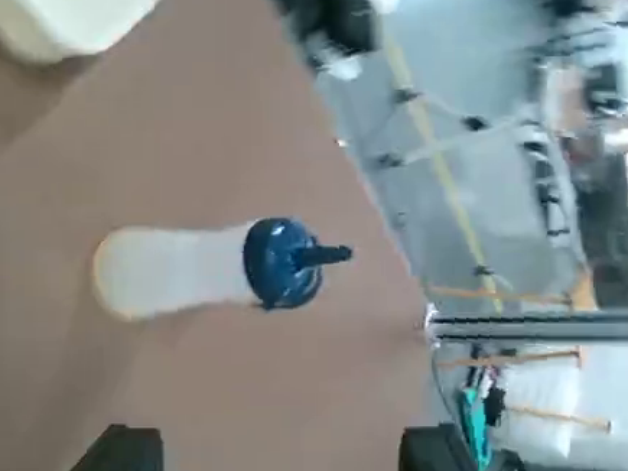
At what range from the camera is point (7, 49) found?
1.233 feet

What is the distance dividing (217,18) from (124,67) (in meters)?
0.142

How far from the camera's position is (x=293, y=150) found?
0.651m

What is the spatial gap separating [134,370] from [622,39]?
253.13 inches

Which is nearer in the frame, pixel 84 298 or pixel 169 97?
pixel 84 298

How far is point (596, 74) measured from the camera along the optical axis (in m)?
2.294

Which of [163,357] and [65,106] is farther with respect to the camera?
[163,357]

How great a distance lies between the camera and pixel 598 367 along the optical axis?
136.21 inches

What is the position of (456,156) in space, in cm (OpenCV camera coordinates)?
(84.9, -46.5, 332.8)

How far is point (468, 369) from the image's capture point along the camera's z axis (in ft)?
10.689

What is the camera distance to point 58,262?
39.0cm

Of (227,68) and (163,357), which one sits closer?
(163,357)

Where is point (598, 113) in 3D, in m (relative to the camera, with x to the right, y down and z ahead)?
(1.192, -0.511, 2.336)

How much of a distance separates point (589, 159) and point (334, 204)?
2.071 metres

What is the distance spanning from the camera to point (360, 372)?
0.727 metres

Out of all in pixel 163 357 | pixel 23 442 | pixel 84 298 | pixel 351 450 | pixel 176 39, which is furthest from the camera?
pixel 351 450

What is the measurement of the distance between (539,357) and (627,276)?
0.676 meters

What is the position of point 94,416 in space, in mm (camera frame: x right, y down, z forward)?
(-159, 131, 399)

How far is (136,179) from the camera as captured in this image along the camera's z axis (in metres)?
0.456

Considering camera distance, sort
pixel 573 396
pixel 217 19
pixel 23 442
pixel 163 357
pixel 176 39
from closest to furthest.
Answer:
1. pixel 23 442
2. pixel 163 357
3. pixel 176 39
4. pixel 217 19
5. pixel 573 396

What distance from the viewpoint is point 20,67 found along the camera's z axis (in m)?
0.384

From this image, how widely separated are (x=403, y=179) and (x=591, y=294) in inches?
43.26

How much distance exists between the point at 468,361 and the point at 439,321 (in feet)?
7.891
